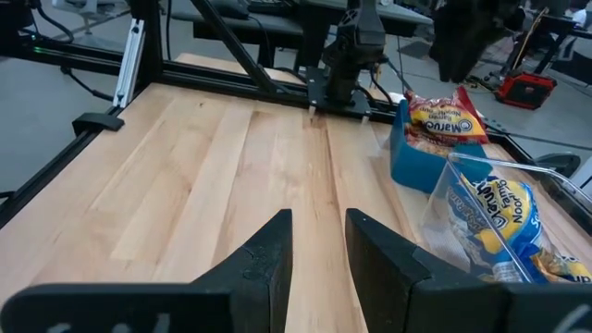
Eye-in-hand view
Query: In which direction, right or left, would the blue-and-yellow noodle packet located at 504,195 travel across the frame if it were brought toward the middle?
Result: left
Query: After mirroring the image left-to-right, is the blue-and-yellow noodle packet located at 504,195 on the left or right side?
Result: left
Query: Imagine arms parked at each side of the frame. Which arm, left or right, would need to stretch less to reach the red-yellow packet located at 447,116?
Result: right
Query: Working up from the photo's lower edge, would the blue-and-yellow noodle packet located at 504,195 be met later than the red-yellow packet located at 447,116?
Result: no
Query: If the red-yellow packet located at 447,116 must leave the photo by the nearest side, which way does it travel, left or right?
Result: right
